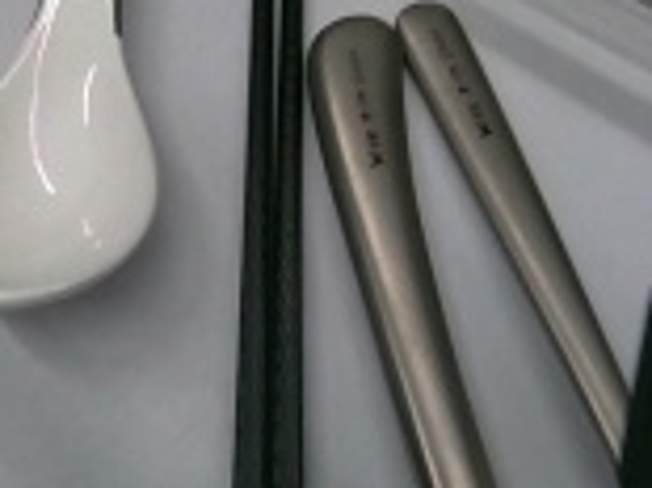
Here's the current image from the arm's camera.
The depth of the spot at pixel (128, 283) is 156 mm.
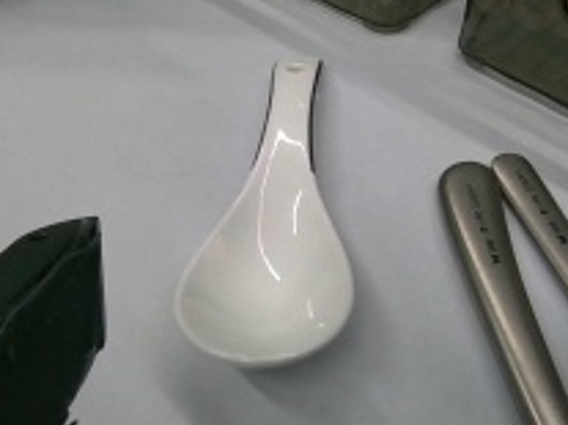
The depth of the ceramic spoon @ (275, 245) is 161 mm.
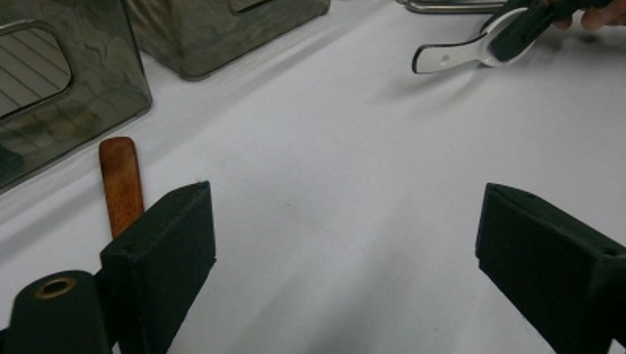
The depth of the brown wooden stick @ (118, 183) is 153 mm.
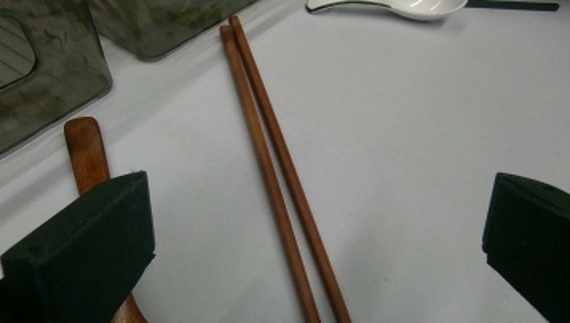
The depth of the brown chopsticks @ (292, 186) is 172 mm.
